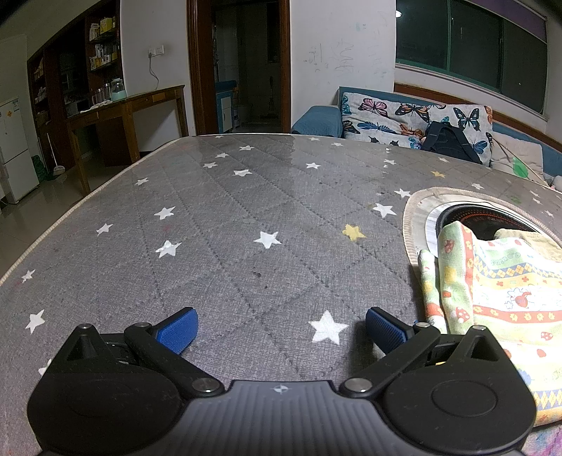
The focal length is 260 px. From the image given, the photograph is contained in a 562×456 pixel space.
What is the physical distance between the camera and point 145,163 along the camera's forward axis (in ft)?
1.332

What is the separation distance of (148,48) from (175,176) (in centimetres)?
243.0

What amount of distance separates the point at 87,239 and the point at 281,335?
0.767ft

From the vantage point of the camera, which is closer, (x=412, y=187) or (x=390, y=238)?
(x=390, y=238)

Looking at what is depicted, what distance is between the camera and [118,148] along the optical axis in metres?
2.226

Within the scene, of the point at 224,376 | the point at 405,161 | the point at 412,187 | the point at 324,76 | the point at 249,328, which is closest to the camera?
the point at 224,376

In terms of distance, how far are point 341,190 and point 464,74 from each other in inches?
112.07

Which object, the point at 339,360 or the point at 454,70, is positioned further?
the point at 454,70

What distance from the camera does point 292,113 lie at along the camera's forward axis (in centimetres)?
185.8

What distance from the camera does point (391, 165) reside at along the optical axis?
375 millimetres

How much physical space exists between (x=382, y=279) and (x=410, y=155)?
35.2 centimetres

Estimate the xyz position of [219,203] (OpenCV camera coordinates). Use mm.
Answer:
(-68, -48, 275)

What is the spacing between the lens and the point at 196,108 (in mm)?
1987

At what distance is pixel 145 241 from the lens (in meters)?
0.223

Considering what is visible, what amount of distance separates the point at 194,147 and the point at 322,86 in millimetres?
1654

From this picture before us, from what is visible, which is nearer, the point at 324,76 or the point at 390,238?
the point at 390,238

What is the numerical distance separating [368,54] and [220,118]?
1.908 meters

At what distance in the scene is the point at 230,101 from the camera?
2922 mm

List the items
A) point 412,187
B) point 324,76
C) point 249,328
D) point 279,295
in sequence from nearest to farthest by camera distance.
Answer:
1. point 249,328
2. point 279,295
3. point 412,187
4. point 324,76

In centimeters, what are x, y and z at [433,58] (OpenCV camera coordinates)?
(150.3, -187.3, 173.2)

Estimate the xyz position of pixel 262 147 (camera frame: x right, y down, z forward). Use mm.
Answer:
(-34, -176, 435)

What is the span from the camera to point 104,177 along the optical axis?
213.8 cm

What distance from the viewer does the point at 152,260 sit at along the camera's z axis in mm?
201
